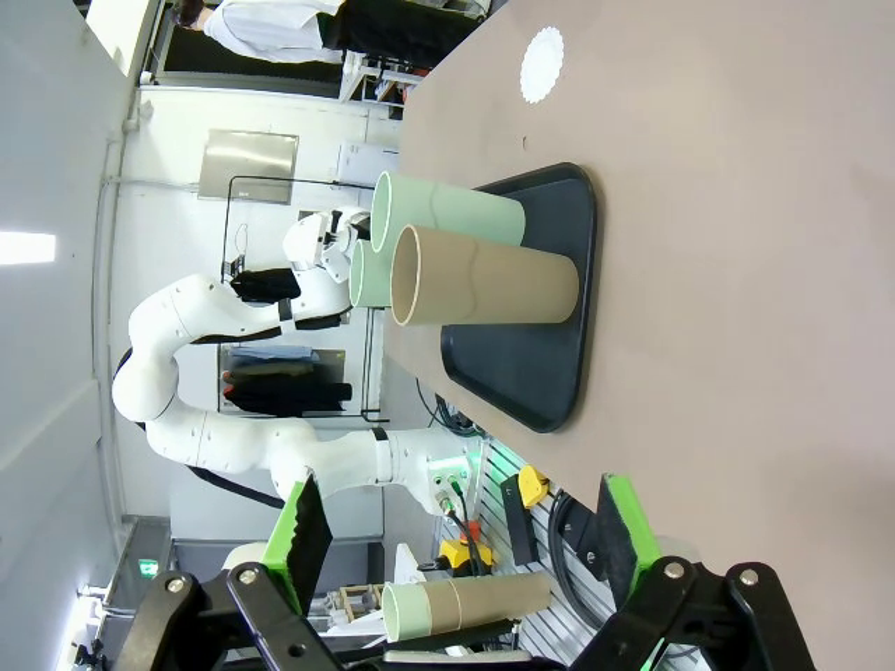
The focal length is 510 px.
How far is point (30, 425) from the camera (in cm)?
223.6
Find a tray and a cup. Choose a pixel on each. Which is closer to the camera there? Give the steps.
Tray: at (520, 366), depth ≈ 55.1 cm
Cup: at (452, 278), depth ≈ 39.6 cm
Comparison: 39.6 < 55.1
Closer to the camera: cup
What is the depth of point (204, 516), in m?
4.139
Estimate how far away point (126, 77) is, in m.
3.095
